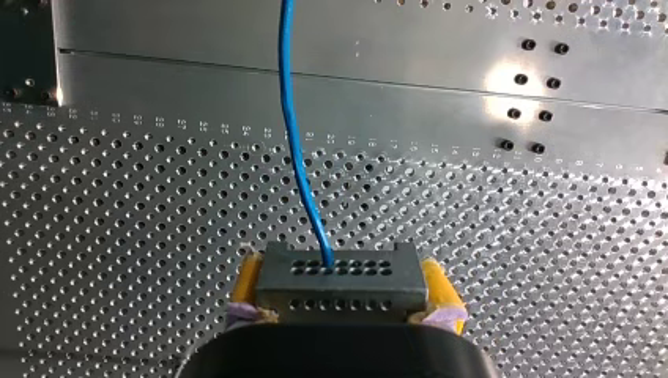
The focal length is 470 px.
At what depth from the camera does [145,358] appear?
0.523 m

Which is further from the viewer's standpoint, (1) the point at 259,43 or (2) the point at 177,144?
(2) the point at 177,144

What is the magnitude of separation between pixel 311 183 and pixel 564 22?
0.879 feet

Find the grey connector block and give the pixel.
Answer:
(337, 277)

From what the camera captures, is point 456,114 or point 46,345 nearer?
point 456,114

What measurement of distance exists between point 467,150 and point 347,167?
0.379ft

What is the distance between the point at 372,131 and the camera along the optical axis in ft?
1.465

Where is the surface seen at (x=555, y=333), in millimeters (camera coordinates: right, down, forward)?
(238, 142, 518)

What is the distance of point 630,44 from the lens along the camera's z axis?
424mm

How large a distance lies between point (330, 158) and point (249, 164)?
0.077 meters

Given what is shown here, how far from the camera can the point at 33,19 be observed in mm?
409

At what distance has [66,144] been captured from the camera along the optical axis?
0.448 meters

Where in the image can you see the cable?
[296,148]

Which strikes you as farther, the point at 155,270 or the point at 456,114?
the point at 155,270

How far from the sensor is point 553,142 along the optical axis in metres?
0.451

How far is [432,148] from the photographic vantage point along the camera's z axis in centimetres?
45.2

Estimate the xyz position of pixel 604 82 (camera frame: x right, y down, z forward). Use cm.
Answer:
(24.4, -10.9, 43.4)

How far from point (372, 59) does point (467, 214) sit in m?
0.179

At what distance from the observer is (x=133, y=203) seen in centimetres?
46.6
